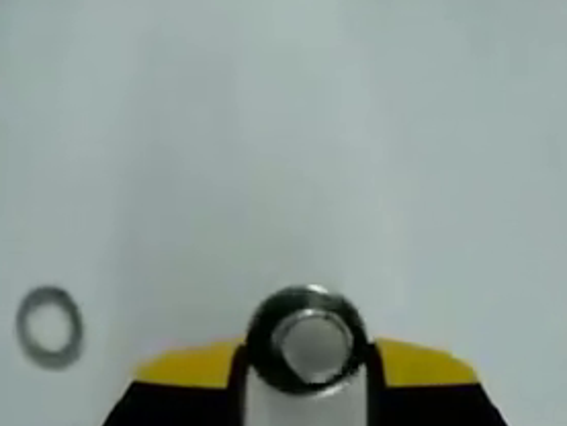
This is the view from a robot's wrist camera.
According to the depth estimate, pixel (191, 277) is 16.9 centimetres from the camera.
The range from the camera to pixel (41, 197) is 17.7 centimetres.
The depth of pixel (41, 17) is 20.6 centimetres.
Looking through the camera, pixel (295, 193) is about 18.0 centimetres away.
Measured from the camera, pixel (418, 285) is 16.9 centimetres away.
